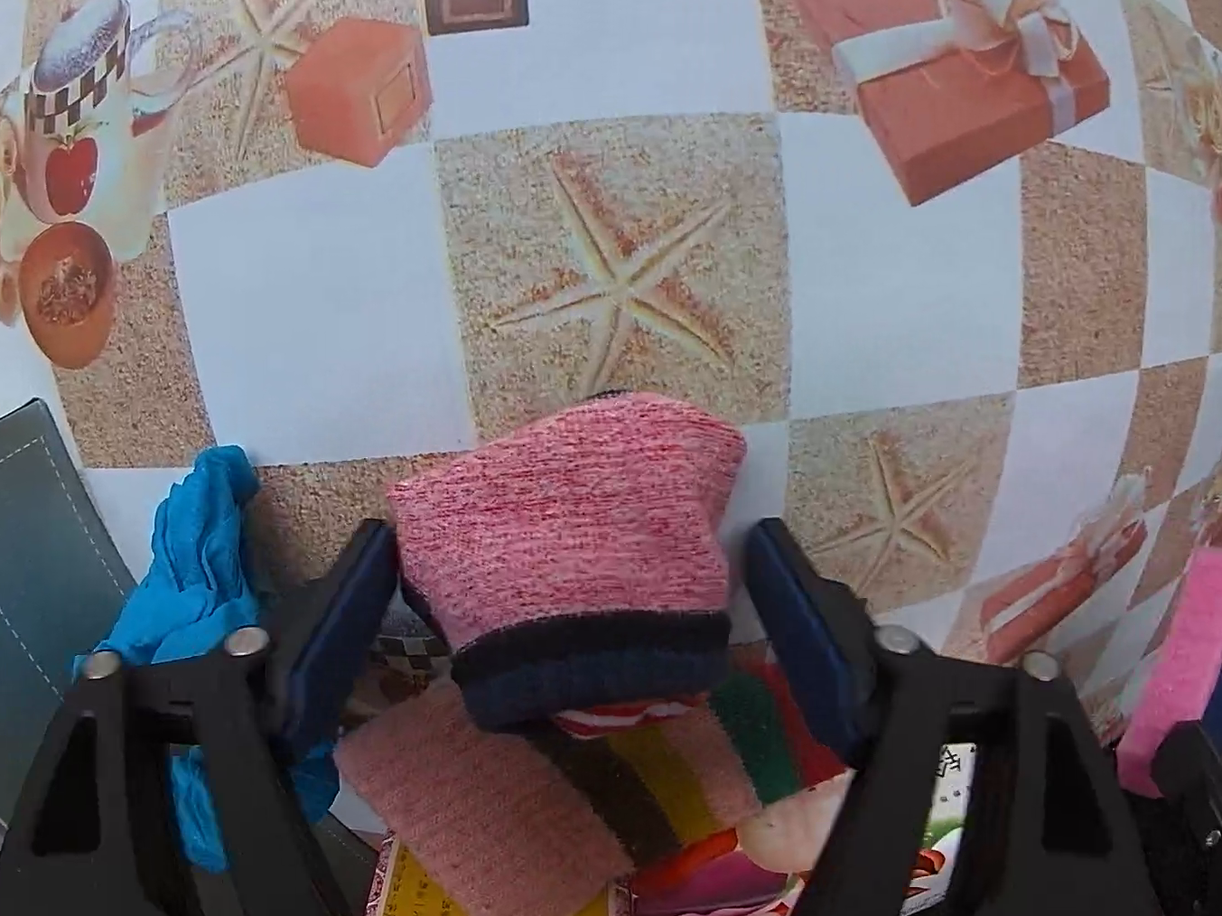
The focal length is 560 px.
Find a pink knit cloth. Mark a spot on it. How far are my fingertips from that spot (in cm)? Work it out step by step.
Where the fingertips would meet: pixel (569, 528), depth: about 13.1 cm
Pink knit cloth: pixel (607, 494), depth: about 9.2 cm
Forward = object depth - fingertip depth = 9.2 - 13.1 = -3.9 cm
Right of the fingertips: about 0.6 cm
Down from the fingertips: about -1.6 cm
Distance = sqrt(forward^2 + right^2 + down^2) = sqrt((-3.9)^2 + 0.6^2 + (-1.6)^2) = 4.3 cm
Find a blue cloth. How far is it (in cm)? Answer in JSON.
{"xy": [195, 596], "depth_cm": 9.0}
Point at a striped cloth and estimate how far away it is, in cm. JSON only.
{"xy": [521, 825], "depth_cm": 10.6}
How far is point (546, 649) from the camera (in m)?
0.078
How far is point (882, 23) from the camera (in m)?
0.083
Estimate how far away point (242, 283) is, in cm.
10.2
